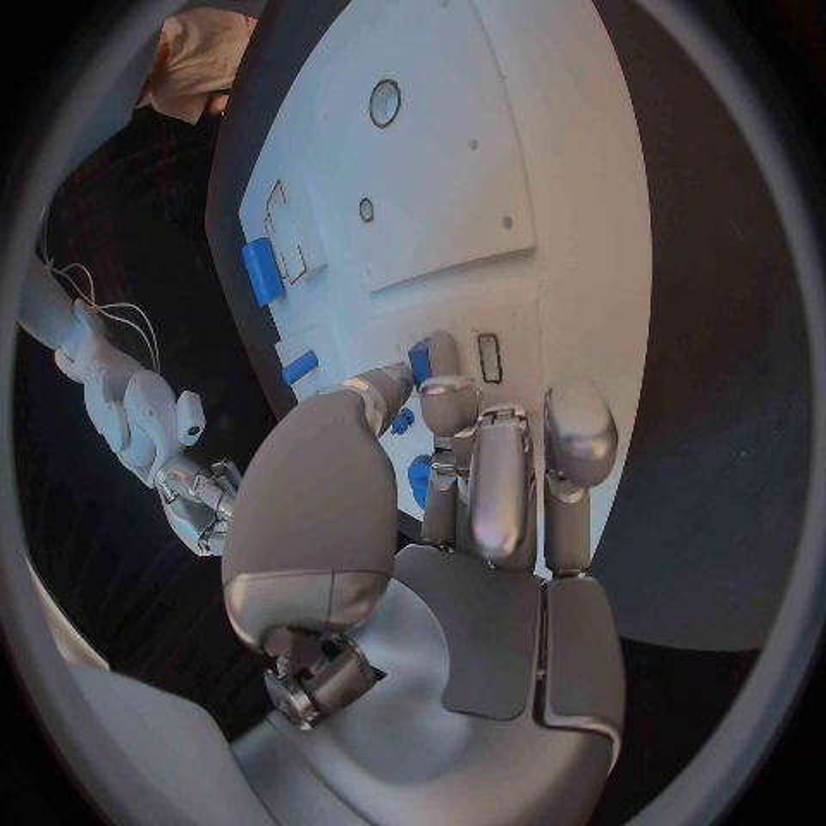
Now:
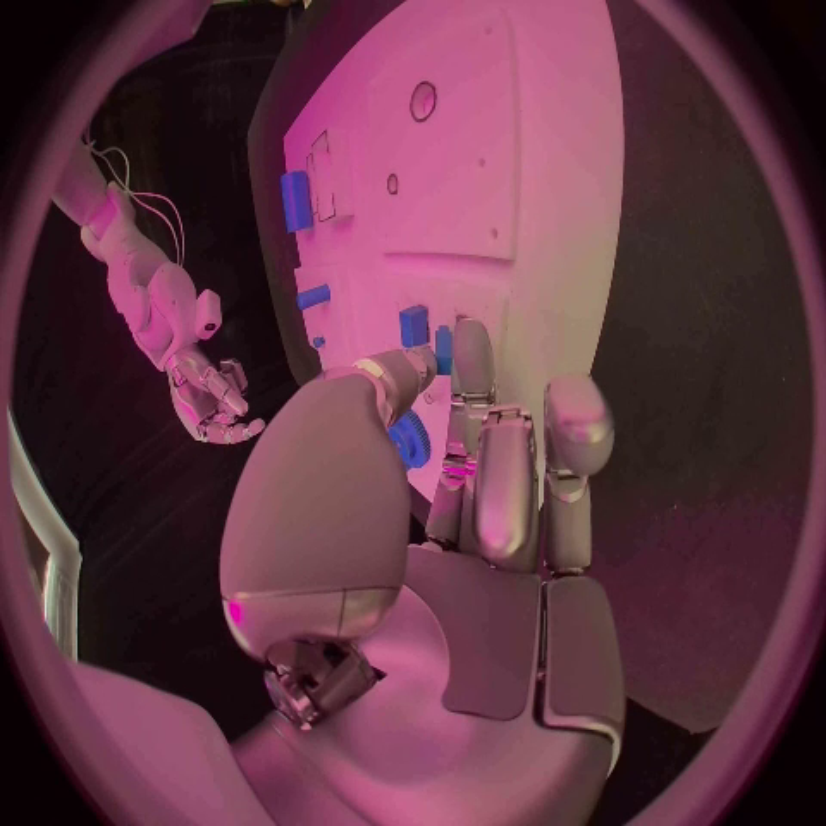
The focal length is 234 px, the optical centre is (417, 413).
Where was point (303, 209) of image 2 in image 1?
[271, 276]
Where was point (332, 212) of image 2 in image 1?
[303, 268]
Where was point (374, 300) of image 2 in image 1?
[368, 351]
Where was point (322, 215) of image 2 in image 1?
[292, 276]
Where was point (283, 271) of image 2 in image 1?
[264, 351]
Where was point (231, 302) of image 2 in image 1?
[215, 399]
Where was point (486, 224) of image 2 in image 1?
[493, 215]
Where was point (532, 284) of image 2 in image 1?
[562, 270]
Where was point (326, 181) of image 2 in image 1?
[289, 235]
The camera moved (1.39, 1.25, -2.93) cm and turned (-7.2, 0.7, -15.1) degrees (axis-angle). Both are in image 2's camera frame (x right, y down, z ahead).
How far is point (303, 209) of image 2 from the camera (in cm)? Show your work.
In image 1: (271, 276)
Lens distortion: too large to triangulate
Estimated depth ≈ 21.1 cm
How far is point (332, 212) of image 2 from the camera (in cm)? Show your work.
In image 1: (303, 268)
Lens distortion: too large to triangulate
Estimated depth ≈ 16.9 cm
